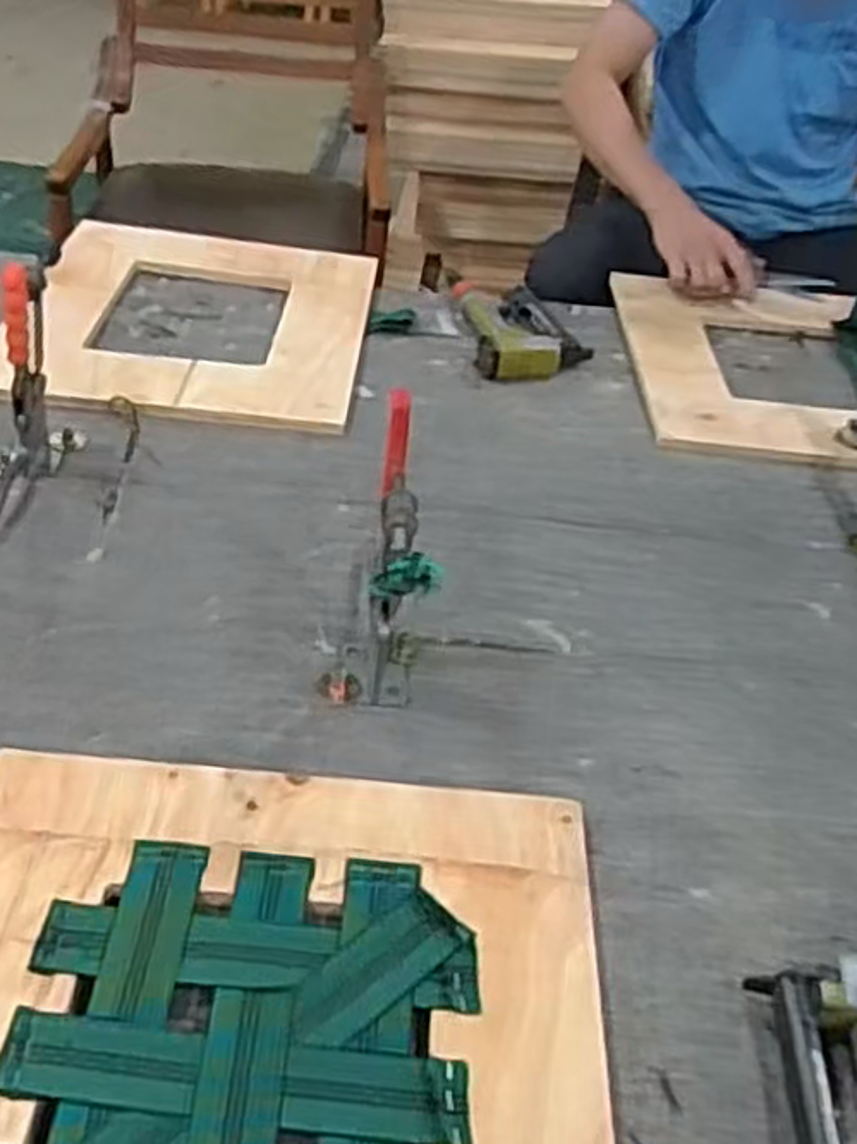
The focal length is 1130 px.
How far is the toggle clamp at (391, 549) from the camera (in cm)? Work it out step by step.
Edges: (409, 394), (332, 705)
Physical span ≈ 23.0 cm
Span in pixels = sqrt((409 - 332)^2 + (705 - 394)^2) = 320 px
Depth = focal length * physical span / span in pixels = 1130 * 23.0 / 320 = 81.2 cm
